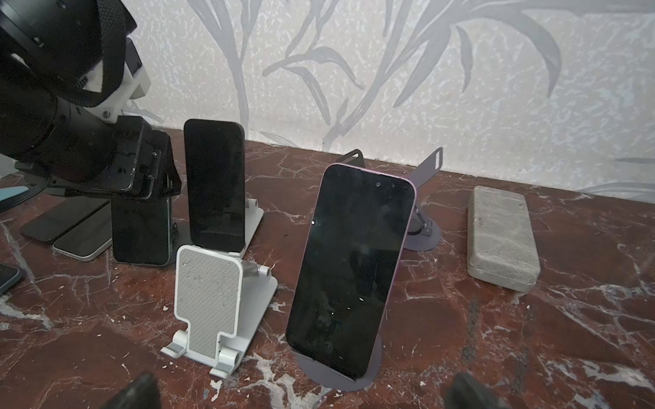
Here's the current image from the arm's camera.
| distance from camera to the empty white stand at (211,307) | 24.1 centimetres. |
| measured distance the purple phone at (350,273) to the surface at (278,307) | 12.9 centimetres. |
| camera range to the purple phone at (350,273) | 21.9 centimetres. |
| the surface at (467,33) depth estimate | 50.5 centimetres. |
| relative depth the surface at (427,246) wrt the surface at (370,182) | 18.4 centimetres. |
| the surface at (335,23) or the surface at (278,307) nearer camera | The surface at (278,307). |
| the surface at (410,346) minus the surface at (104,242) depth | -7.4 centimetres. |
